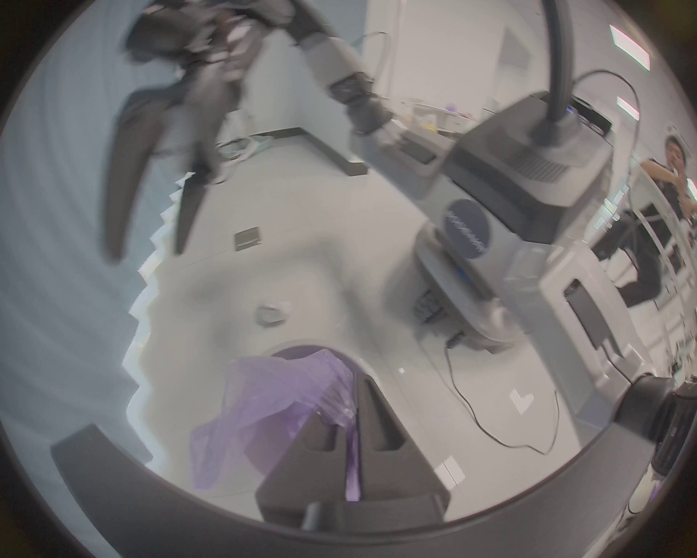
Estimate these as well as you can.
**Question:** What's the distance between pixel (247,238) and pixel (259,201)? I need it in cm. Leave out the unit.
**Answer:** 27.7

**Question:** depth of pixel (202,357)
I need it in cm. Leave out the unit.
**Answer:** 45.9

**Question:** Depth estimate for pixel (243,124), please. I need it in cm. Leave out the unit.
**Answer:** 125.9

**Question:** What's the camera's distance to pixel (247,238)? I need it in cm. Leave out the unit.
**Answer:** 72.1

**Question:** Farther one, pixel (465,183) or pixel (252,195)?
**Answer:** pixel (252,195)

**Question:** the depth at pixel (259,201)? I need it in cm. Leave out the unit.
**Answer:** 87.2

